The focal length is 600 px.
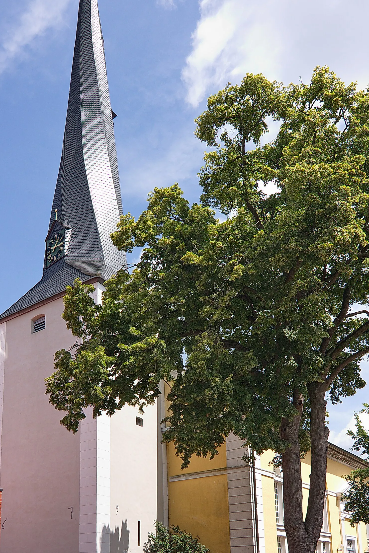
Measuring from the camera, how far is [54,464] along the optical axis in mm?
23228

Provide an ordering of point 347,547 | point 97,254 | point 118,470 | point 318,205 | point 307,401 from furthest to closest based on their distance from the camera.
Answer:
point 347,547, point 97,254, point 118,470, point 307,401, point 318,205

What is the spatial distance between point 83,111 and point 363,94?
62.3 feet

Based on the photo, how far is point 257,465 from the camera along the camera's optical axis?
2349cm

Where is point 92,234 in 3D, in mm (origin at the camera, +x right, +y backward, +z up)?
(-4284, -27952, 1970)

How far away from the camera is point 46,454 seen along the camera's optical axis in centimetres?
2375

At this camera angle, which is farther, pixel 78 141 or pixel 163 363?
pixel 78 141

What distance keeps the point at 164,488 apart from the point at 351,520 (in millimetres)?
8134

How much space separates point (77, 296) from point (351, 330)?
9006mm

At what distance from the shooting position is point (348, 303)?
58.4 ft

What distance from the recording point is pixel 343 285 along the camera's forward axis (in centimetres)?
1801

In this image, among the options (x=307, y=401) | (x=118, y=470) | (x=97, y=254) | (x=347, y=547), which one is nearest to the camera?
(x=307, y=401)

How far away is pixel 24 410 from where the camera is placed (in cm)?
2528

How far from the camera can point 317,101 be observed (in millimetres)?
17782

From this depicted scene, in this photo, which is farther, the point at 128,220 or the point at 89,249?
the point at 89,249

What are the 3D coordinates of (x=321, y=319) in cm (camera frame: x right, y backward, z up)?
(348, -1508, -108)

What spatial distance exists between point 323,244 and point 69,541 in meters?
14.9

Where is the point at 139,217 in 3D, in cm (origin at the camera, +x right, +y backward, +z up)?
(-128, -1711, 168)

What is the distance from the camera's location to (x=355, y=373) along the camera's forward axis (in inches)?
776

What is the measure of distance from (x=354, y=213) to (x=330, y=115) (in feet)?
14.1

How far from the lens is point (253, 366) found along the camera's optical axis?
50.1ft

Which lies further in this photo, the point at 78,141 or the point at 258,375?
the point at 78,141

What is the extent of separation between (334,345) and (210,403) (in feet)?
19.5
